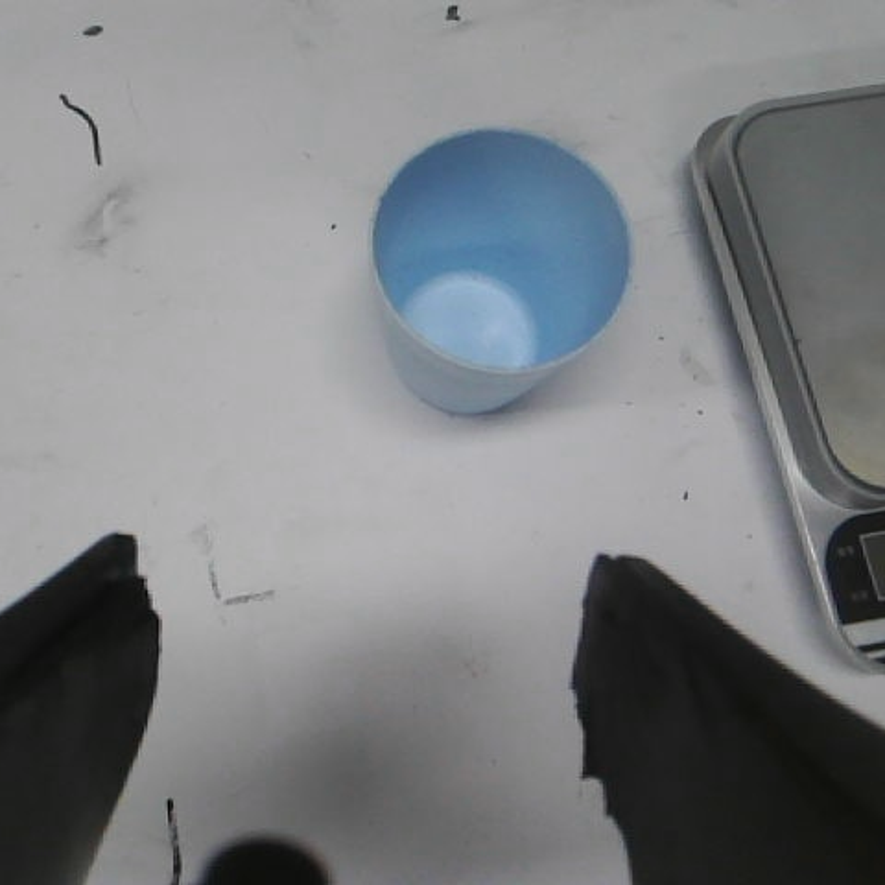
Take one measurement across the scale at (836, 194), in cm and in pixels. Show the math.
Physical size ≈ 18.5 cm
Edge pixels: (833, 93), (833, 622)
Size in the image = 622 - 93 = 529 px
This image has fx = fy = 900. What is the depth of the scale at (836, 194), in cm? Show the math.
Distance = focal length * physical size / size in the image = 900 * 18.5 / 529 = 31.5 cm
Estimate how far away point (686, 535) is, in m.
0.32
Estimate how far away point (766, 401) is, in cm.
31.2
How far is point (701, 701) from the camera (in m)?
0.09
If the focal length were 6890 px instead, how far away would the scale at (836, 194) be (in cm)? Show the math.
Distance = focal length * physical size / size in the image = 6890 * 18.5 / 529 = 241.0 cm
